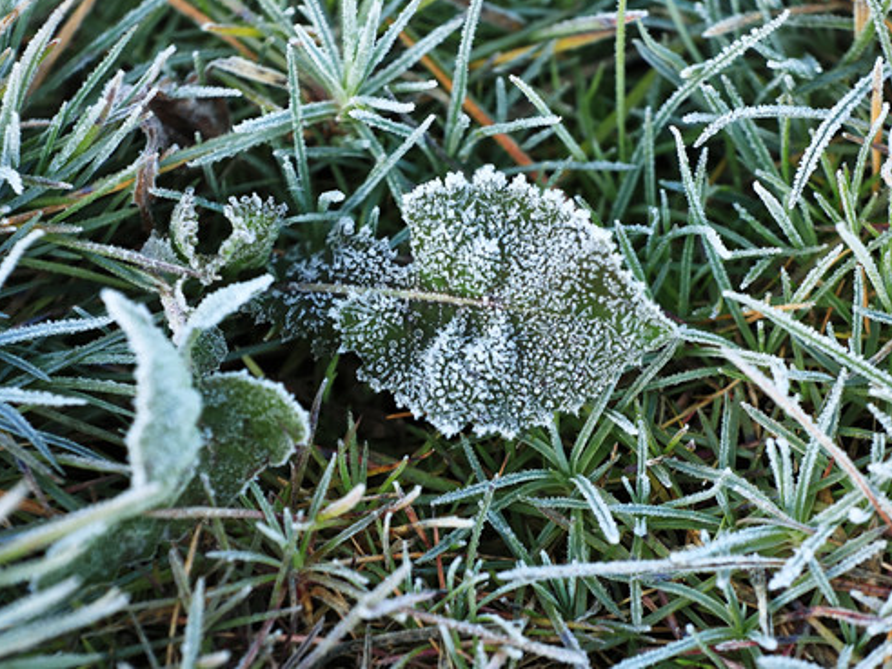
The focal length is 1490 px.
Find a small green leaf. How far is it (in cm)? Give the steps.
Position in the image: (246, 429)
Edge pixels: (220, 504), (266, 380)
Apparent span = √((266 − 220)² + (504 − 380)²) = 132 px
Actual span ≈ 2.0 cm
Distance from the camera = focal length × actual span ÷ apparent span = 1490 × 2.0 ÷ 132 = 22.6 cm
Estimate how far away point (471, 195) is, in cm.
24.1
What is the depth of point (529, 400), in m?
0.237
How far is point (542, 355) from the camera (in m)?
0.239
